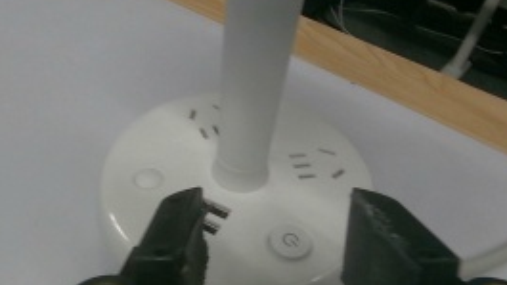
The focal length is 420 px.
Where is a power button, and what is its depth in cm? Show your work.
Location: (289, 241)
Endpoints: (268, 241), (310, 241)
Size in pixels = 310 - 268 = 42 px
Physical size ≈ 1.6 cm
Distance = focal length * physical size / size in pixels = 420 * 1.6 / 42 = 16.0 cm
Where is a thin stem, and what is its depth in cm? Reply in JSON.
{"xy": [261, 65], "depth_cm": 12.8}
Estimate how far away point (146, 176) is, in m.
0.171
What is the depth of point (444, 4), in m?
1.668
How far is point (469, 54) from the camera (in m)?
1.483
